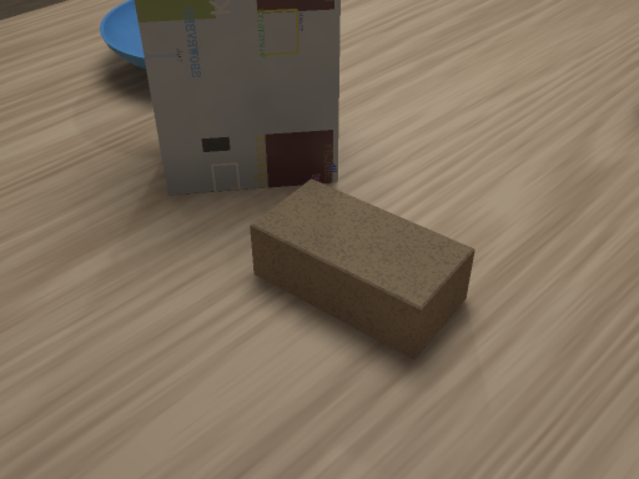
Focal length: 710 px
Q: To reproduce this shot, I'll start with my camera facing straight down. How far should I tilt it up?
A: 50 deg
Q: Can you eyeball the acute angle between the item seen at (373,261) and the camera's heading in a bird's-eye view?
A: 53 deg
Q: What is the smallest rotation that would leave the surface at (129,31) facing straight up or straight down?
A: 40 deg
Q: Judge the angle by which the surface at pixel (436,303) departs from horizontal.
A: 89 deg
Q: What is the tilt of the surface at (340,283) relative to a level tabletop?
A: 90 deg
